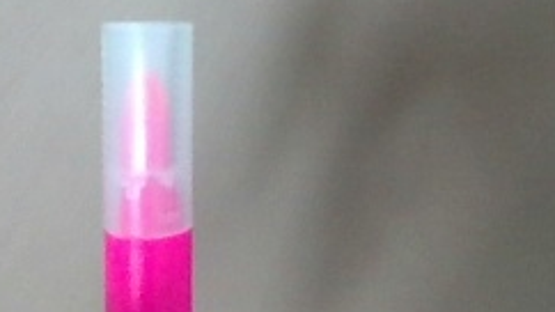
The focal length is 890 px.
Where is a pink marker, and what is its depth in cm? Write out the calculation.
Position in the image: (145, 56)
Endpoints: (106, 308), (191, 308)
Apparent span = 191 - 106 = 85 px
Actual span: about 1.4 cm
Distance from the camera = focal length * actual span / apparent span = 890 * 1.4 / 85 = 14.7 cm
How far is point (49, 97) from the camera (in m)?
0.323
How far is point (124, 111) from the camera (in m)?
0.147
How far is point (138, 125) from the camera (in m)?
0.146
